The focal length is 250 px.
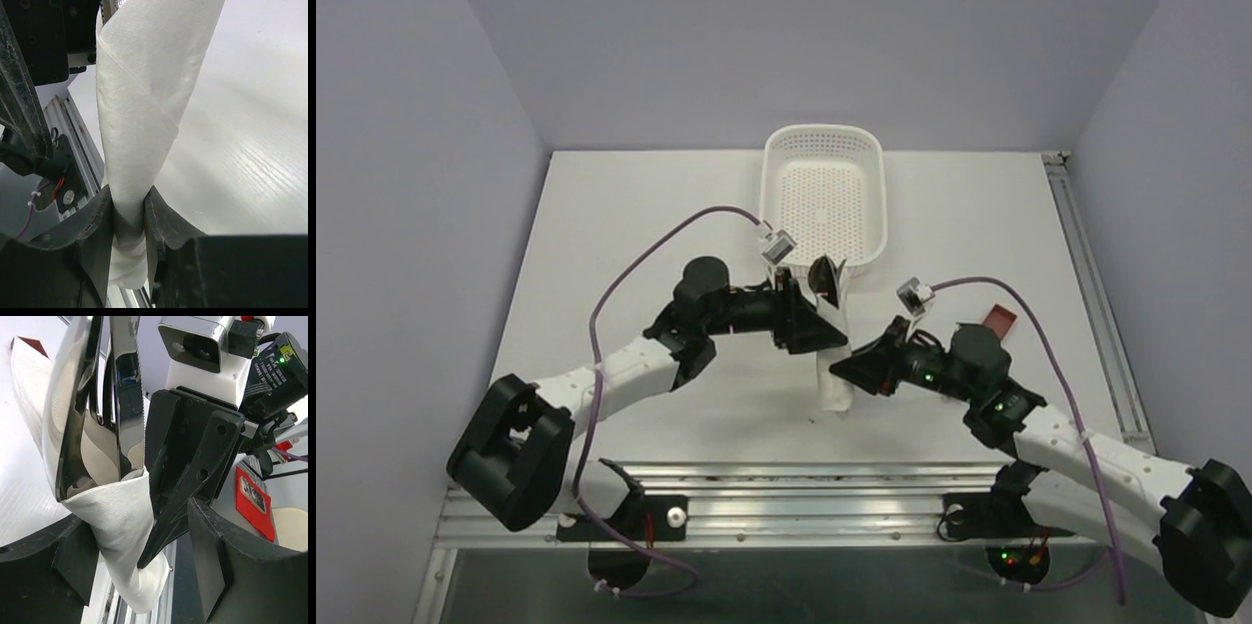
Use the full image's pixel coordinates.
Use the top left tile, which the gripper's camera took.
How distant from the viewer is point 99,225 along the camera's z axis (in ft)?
0.295

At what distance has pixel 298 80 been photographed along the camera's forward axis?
0.309 m

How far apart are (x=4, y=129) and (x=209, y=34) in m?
0.404

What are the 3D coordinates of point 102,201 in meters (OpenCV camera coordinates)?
(-0.023, 0.021, 0.109)

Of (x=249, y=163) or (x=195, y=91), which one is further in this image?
(x=195, y=91)

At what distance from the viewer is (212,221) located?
293mm

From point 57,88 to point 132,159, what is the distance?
67.8cm

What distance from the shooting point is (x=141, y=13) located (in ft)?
0.275

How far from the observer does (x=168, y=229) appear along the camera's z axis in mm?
79

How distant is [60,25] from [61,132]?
0.480 metres

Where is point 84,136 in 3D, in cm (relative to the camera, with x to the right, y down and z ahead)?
(-14.9, -3.8, 53.5)

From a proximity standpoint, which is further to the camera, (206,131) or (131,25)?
(206,131)

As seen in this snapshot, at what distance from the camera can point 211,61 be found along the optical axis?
409 mm

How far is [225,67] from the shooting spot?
38.5 cm

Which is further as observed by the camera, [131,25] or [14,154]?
[14,154]

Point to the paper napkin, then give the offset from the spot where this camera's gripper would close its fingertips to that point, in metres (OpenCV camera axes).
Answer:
[143, 102], offset (0.010, -0.040, -0.052)

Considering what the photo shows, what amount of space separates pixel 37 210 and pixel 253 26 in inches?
20.23

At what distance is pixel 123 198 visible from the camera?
4.63 inches
